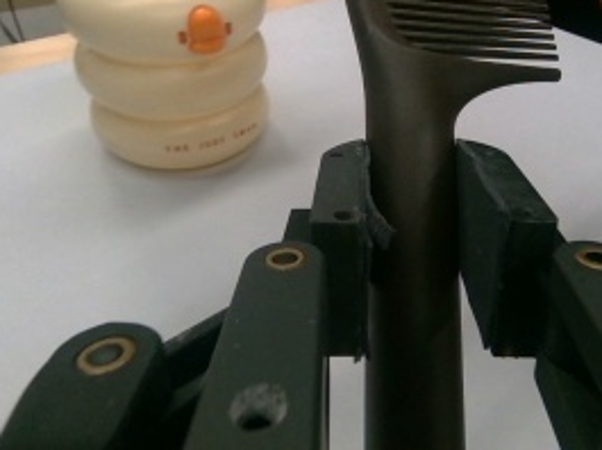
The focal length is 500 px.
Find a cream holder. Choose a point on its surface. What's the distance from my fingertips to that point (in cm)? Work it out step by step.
Where the fingertips would meet: at (405, 186), depth ≈ 11.2 cm
Cream holder: at (157, 3), depth ≈ 22.2 cm
Forward = object depth - fingertip depth = 22.2 - 11.2 = 11.0 cm
Right of the fingertips ≈ -10.2 cm
Down from the fingertips ≈ -8.1 cm
Total distance = sqrt(forward^2 + right^2 + down^2) = sqrt(11.0^2 + (-10.2)^2 + (-8.1)^2) = 17.0 cm
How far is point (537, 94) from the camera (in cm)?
38.6
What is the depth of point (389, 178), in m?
0.089
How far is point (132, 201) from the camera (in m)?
0.260
